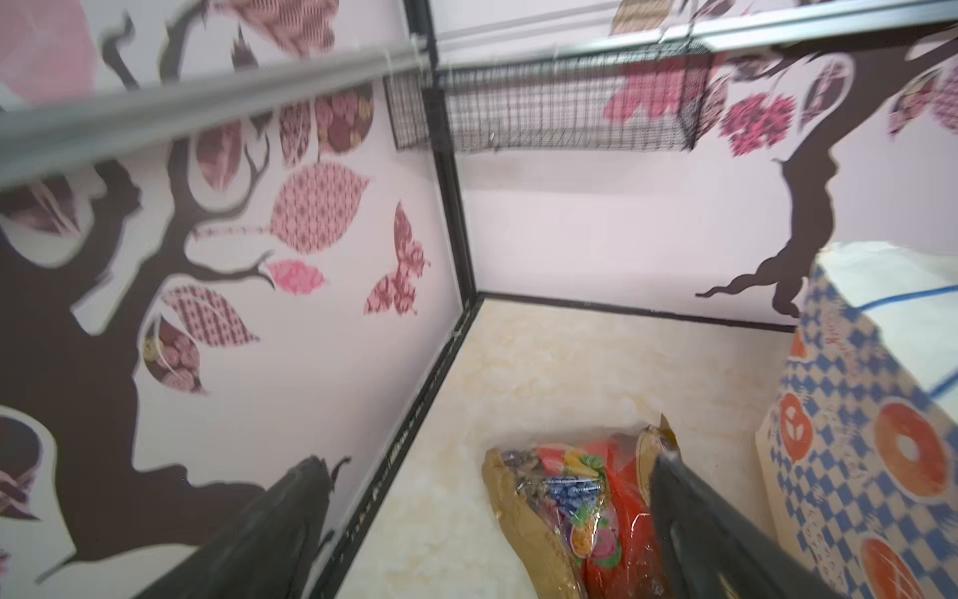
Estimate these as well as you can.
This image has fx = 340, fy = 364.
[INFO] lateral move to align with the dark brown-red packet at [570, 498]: 9.1 cm right.
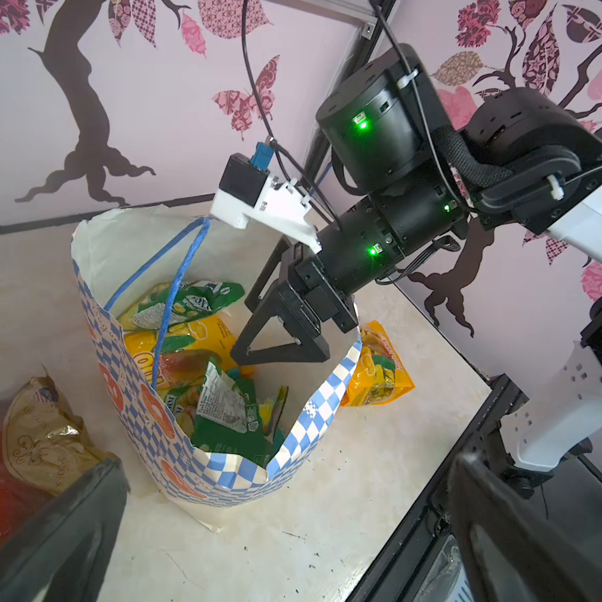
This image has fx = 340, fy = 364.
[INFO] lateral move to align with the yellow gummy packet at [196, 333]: 12.6 cm left.
